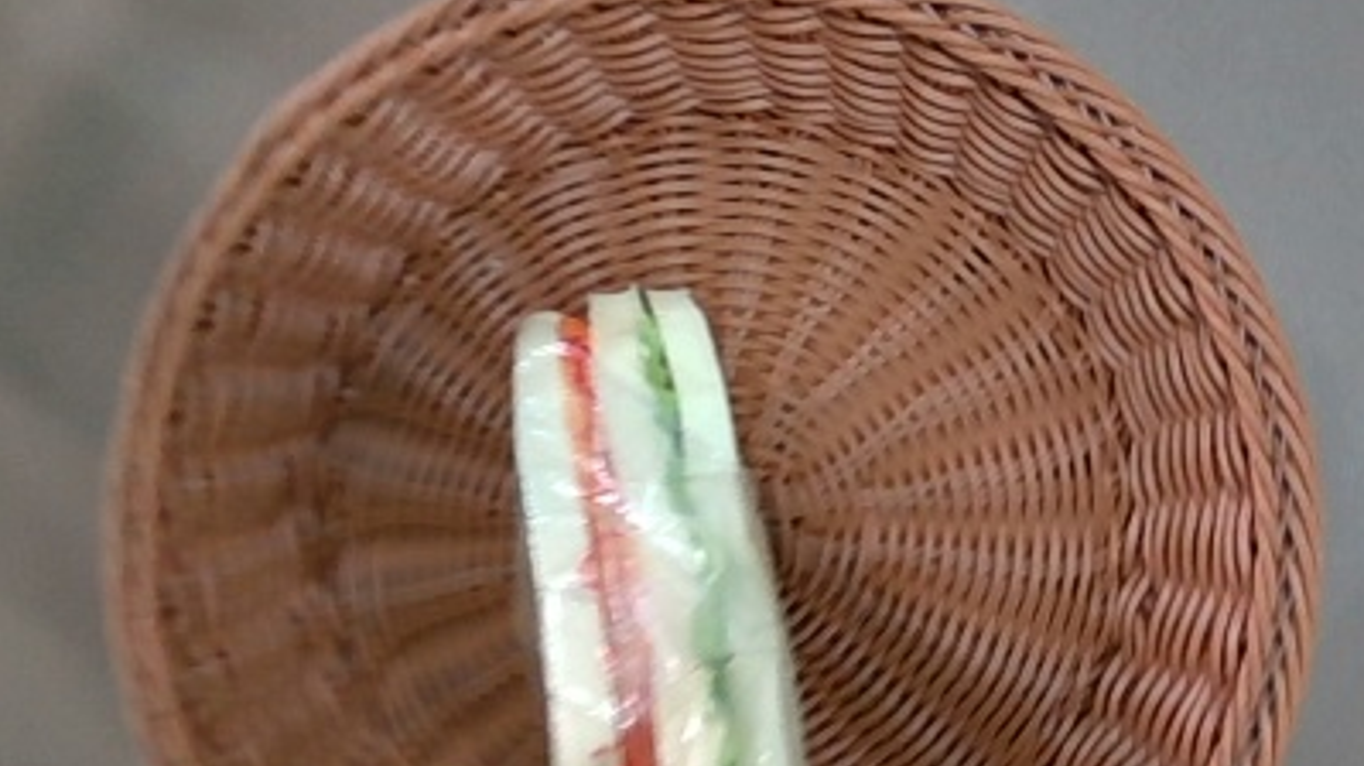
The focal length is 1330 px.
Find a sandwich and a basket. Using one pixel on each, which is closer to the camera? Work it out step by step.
Sandwich: at (661, 634), depth ≈ 28.1 cm
Basket: at (1017, 405), depth ≈ 35.8 cm
Depths: 28.1 < 35.8
Closer to the camera: sandwich
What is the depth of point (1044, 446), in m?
0.359
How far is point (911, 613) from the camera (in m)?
0.360
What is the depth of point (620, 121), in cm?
36.0
